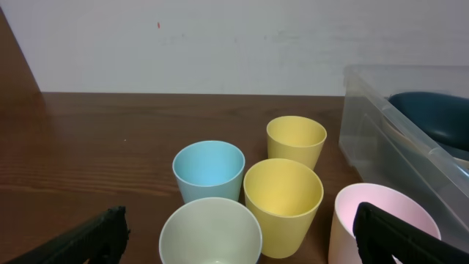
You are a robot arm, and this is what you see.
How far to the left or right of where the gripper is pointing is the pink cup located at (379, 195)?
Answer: Close to 5.4 in to the right.
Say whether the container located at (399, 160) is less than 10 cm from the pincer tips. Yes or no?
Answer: no
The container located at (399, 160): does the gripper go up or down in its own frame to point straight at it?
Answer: It's down.
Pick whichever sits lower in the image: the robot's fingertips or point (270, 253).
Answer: In the image, point (270, 253) appears lower than the robot's fingertips.
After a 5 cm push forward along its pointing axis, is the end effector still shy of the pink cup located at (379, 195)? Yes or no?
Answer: yes
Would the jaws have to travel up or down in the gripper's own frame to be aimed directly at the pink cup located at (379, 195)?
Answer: Move the gripper down.
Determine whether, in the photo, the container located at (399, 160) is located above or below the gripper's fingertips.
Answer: The container located at (399, 160) appears above the gripper's fingertips in the photo.
